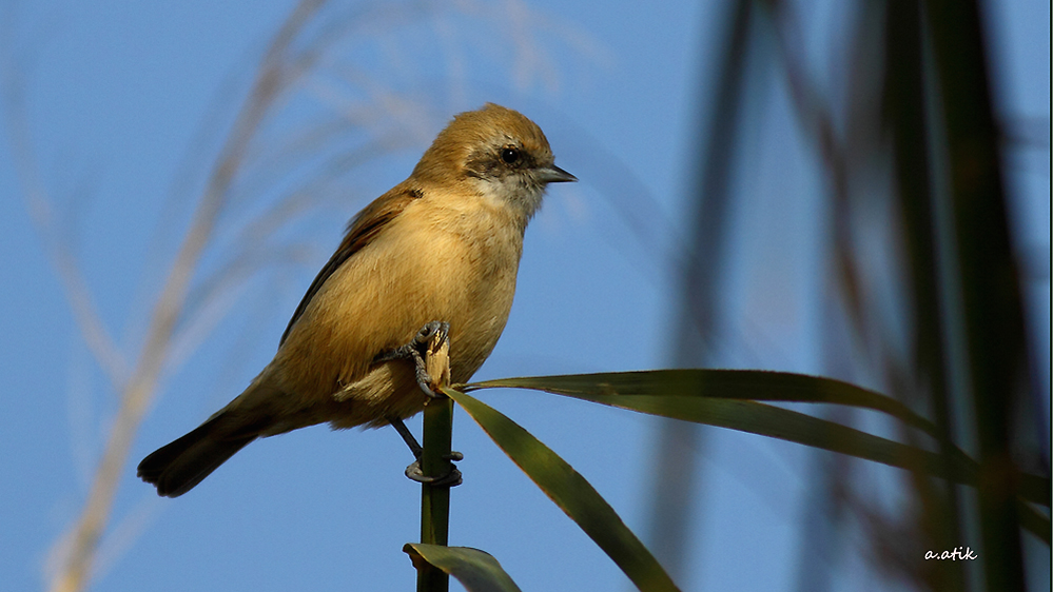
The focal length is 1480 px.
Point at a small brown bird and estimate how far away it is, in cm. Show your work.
Position in the image: (391, 296)
Opposite edges: (176, 495), (546, 141)
Apparent size = √((546 - 176)² + (495 - 141)²) = 512 px
Physical size ≈ 10.2 cm
Depth = focal length · physical size / apparent size = 1480 · 10.2 / 512 = 29.5 cm
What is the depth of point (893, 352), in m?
0.135
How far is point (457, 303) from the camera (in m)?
0.280
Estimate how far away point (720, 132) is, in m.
0.132
